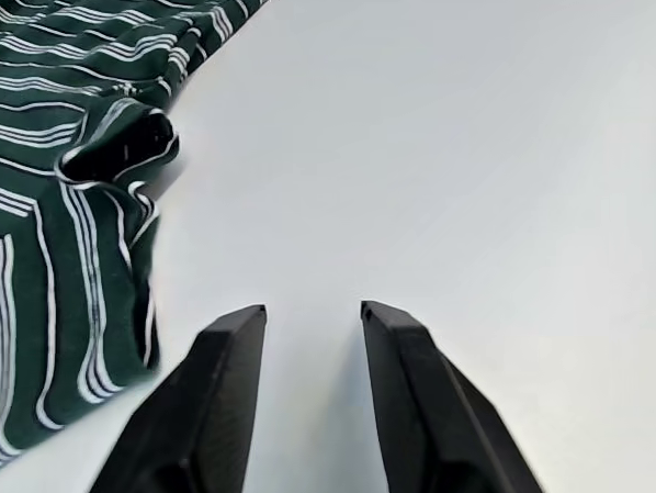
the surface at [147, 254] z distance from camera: 15.3 centimeters
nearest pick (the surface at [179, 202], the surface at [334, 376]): the surface at [334, 376]
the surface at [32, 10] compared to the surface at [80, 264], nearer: the surface at [80, 264]
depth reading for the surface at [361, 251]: 14.2 centimeters
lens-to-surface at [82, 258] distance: 15.0 centimeters
